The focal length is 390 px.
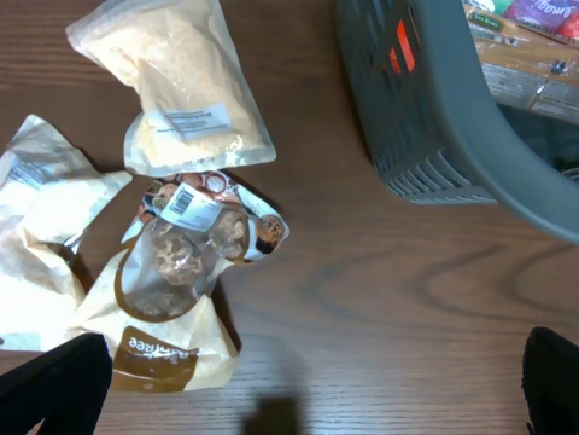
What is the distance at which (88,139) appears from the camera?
1.323 feet

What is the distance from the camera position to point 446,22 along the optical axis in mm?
127

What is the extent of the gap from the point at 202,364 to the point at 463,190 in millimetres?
264

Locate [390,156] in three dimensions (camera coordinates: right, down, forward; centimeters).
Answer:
(7.6, -4.6, 29.4)

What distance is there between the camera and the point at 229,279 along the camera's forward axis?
0.40 m

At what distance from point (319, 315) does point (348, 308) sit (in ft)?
0.10

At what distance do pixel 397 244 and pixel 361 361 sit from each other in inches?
4.87

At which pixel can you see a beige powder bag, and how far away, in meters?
(177, 90), 0.385 meters

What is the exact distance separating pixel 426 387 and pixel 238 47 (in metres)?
0.40

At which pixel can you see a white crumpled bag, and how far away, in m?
(21,243), 0.355 m

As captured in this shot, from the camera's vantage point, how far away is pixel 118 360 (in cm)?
33.6

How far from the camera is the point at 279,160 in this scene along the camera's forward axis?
406 millimetres

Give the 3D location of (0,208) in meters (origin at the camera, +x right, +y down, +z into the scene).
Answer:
(-0.260, -0.008, 0.352)

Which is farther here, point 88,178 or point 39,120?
point 39,120

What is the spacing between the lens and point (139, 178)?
0.40 m

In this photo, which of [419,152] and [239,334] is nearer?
[419,152]

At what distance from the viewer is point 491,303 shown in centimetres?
40.0

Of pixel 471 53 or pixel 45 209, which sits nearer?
pixel 471 53

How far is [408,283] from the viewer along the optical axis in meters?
0.40

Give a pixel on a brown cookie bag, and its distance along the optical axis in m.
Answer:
(174, 303), 0.349 m
